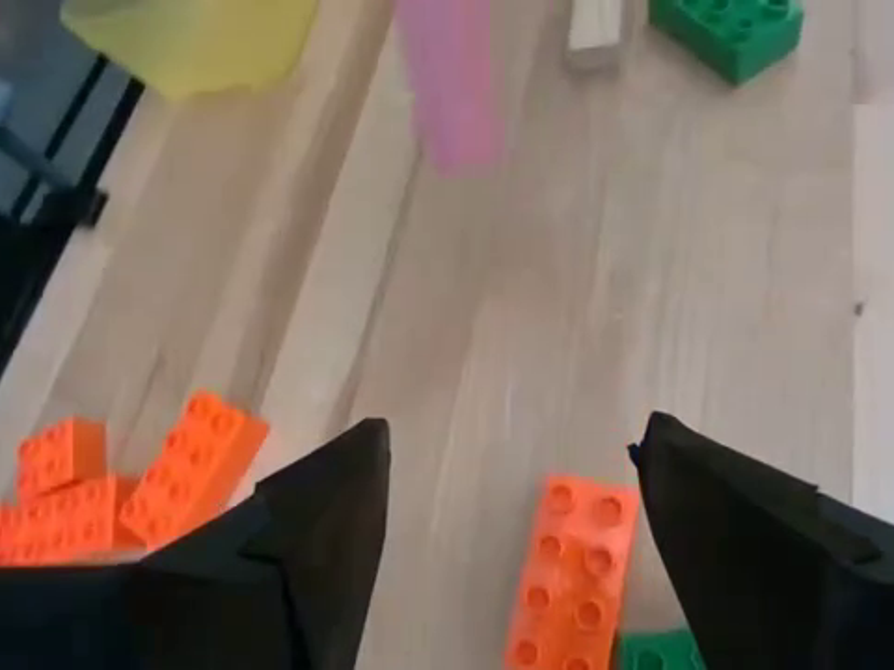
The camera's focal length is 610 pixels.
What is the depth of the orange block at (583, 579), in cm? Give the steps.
Physical size ≈ 3.2 cm
Endpoints: (521, 569), (622, 586)
Apparent size = √((622 − 521)² + (586 − 569)²) = 102 px
Distance = focal length × physical size / apparent size = 610 × 3.2 / 102 = 19.1 cm
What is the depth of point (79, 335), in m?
0.34
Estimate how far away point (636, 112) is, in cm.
27.3
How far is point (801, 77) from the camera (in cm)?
25.3
